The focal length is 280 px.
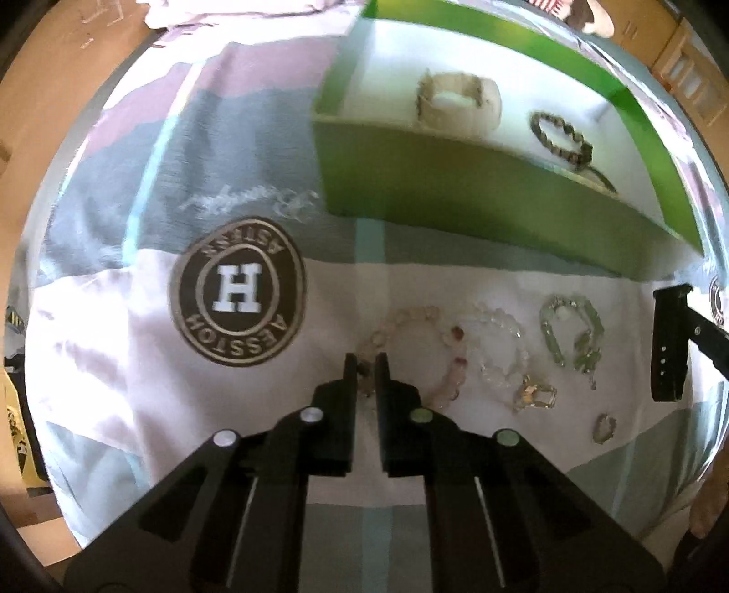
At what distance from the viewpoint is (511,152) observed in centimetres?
8.3

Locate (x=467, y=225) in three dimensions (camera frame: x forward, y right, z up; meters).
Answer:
(0.141, 0.055, 0.035)

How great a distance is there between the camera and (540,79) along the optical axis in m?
0.180

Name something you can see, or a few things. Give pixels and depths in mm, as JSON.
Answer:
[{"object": "green box", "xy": [455, 182], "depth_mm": 107}]

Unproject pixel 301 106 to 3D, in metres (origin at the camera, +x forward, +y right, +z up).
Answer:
(0.176, -0.048, 0.140)

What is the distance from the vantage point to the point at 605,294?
0.484 ft

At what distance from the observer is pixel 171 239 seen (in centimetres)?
13.4

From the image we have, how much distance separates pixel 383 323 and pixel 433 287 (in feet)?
0.106

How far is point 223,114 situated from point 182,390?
20.3cm

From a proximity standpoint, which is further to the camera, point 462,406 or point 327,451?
point 462,406

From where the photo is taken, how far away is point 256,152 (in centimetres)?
16.3

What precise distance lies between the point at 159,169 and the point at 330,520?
24.8 centimetres

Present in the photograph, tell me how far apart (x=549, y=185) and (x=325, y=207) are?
11.6 cm

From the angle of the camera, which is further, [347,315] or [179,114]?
[179,114]

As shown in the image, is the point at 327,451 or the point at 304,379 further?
the point at 304,379

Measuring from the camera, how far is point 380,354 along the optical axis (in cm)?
12.3

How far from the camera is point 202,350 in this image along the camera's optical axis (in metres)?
0.127

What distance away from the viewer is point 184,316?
0.128 metres
